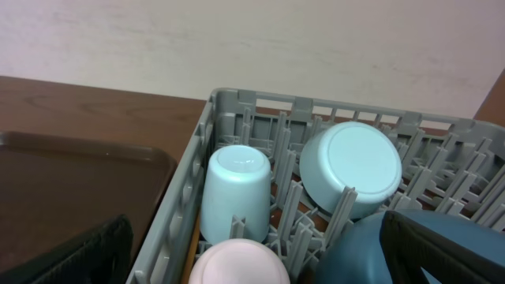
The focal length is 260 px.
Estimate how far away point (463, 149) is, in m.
0.44
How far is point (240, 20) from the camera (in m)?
0.53
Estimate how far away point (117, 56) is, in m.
0.57
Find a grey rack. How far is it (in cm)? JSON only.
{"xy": [453, 184], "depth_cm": 38.4}
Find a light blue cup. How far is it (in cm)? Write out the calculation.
Location: (239, 173)
Edges: (204, 193), (269, 196)
Span in the image = sqrt((269 - 204)**2 + (196 - 193)**2) = 65 px
True span ~ 6.0 cm
Distance from the camera = focal length * true span / span in the image = 260 * 6.0 / 65 = 24.0 cm
